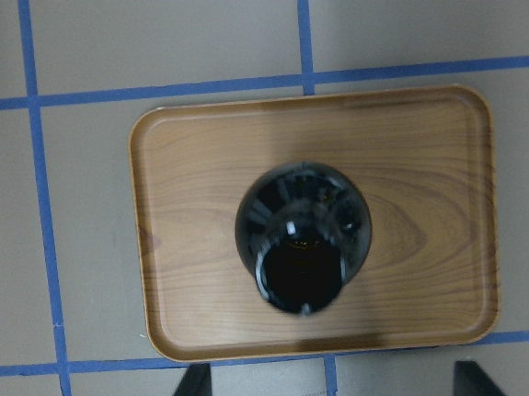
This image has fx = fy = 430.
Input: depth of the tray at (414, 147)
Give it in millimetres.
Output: Around 370 millimeters.
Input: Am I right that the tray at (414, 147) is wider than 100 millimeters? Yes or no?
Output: Yes.
